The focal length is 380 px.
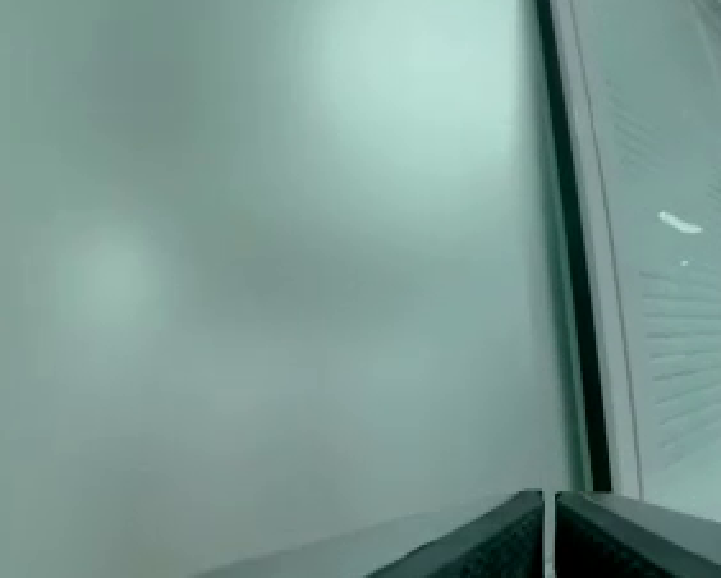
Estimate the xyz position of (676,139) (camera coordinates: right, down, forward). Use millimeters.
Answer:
(409, -223, 390)

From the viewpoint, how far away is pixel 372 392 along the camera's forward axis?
0.721 feet

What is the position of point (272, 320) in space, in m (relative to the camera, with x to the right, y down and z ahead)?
(-0.045, 0.016, 0.214)

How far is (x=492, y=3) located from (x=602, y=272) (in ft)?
0.936

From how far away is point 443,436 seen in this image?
225 mm

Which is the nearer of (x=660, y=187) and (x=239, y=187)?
(x=239, y=187)

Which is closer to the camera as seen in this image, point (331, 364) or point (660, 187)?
point (331, 364)

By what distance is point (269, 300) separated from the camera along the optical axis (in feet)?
0.708

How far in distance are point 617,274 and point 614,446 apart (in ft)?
0.465

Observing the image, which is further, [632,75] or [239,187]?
[632,75]

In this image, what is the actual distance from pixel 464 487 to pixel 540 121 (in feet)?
1.006

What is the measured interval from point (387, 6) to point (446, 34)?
0.174 ft

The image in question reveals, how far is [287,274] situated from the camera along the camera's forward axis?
22.1 centimetres

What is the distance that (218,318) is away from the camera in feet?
0.679

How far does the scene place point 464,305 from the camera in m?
0.248

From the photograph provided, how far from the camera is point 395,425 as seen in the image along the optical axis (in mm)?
219

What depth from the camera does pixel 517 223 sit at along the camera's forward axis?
27.6 cm
